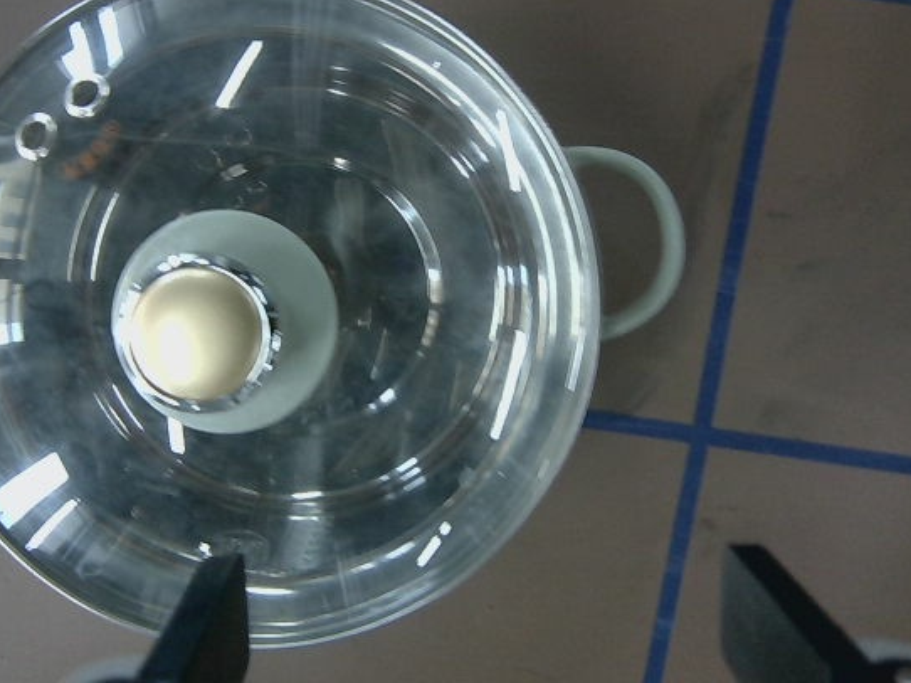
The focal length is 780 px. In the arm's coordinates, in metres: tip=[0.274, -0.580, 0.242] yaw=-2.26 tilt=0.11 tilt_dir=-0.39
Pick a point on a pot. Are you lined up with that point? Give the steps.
Pot: pixel (252, 295)
Going straight down, the gripper lands at: (459, 397)
Error right in the picture ~ -0.059 m
Error up in the picture ~ 0.055 m
Picture right, in the arm's axes = (cos(yaw), sin(yaw)) = (cos(-2.26), sin(-2.26)) = (-0.636, -0.772)
Picture up, in the arm's axes = (-sin(yaw), cos(yaw)) = (0.772, -0.636)
Move = error right * picture right + error up * picture up = -0.059 * (-0.636, -0.772) + 0.055 * (0.772, -0.636) = (0.080, 0.011) m
Target = tip + move = (0.274, -0.580) + (0.080, 0.011) = (0.354, -0.569) m
Length of the move = sqrt(0.080**2 + 0.011**2) = 0.081 m
Lined up (within 0.02 m)? 0.081 >= 0.02, so no
